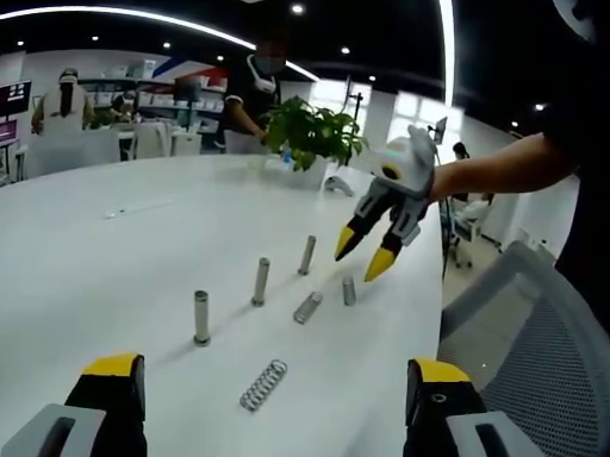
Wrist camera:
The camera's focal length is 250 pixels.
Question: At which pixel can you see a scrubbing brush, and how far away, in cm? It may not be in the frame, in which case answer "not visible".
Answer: not visible

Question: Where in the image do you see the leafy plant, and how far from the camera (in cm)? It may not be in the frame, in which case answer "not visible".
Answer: (311, 135), 84.1 centimeters

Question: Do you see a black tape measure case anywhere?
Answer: No

